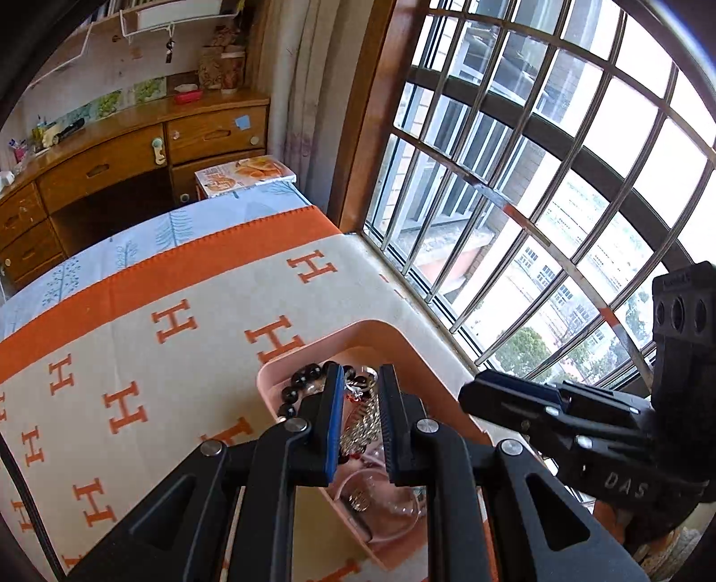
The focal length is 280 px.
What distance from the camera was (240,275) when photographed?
0.296 metres

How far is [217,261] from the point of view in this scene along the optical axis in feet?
0.993

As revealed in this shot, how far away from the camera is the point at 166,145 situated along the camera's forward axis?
0.578 meters

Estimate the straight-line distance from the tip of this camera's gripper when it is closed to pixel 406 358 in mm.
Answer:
116

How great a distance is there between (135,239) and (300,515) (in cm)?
40.5

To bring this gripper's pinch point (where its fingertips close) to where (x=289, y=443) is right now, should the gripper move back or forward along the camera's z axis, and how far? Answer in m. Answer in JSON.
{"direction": "back", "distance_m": 0.060}

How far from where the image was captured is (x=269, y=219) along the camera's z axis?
0.367 metres

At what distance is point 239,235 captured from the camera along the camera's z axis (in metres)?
0.336

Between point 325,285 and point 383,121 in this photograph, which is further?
point 383,121

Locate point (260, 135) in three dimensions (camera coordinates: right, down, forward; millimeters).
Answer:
(-316, -555, 745)

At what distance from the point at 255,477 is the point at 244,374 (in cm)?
19.1

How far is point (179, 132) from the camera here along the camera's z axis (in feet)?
1.881

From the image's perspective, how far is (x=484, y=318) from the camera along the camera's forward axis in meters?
0.645

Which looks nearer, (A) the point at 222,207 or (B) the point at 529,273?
(A) the point at 222,207

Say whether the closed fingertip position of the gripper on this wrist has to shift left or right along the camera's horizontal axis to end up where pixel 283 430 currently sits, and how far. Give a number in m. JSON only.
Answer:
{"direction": "left", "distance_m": 0.022}

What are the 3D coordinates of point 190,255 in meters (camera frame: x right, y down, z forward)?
(-0.210, -0.061, 0.299)

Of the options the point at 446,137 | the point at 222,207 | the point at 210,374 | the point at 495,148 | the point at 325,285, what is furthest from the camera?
the point at 446,137

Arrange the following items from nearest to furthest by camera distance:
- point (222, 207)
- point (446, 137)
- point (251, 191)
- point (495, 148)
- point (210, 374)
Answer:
point (210, 374), point (222, 207), point (251, 191), point (495, 148), point (446, 137)

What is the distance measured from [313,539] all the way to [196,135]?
949mm

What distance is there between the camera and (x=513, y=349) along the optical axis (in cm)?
58.6

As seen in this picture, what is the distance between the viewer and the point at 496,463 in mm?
62

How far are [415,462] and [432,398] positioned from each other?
16.6 centimetres

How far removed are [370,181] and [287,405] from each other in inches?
30.07

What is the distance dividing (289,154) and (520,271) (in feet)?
2.660

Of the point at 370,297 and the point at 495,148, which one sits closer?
the point at 370,297

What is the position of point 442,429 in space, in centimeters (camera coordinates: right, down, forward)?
(2.6, 3.8, 7.5)

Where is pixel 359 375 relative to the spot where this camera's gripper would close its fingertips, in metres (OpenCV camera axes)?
(0.003, 0.030, 0.114)
